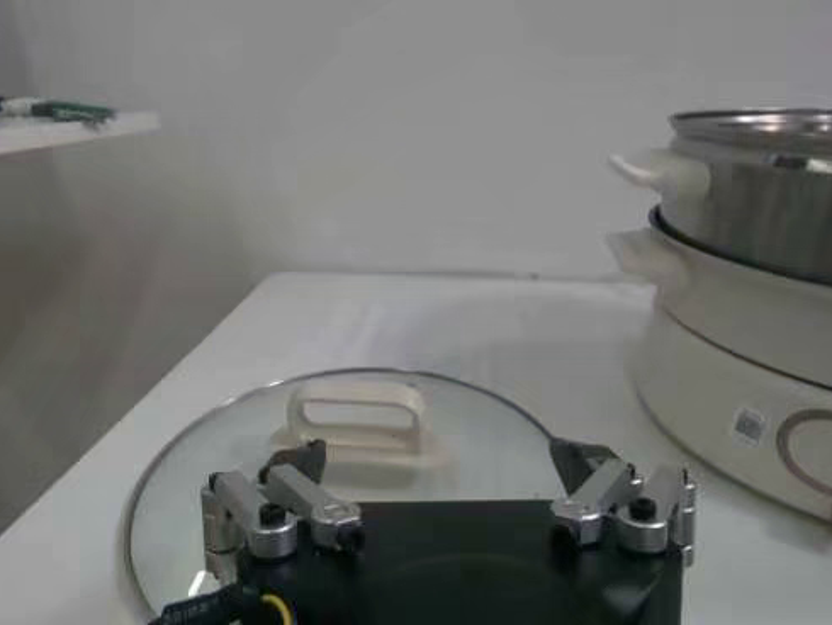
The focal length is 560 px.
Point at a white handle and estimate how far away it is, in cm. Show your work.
Position in the image: (661, 170)
Opposite edges: (624, 176), (708, 176)
Size in the image = 708 - 624 = 84 px
Real size ≈ 4.8 cm
Depth = focal length · real size / size in the image = 560 · 4.8 / 84 = 32.0 cm
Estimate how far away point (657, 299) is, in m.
0.402
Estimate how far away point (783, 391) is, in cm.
31.3
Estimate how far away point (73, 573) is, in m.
0.304
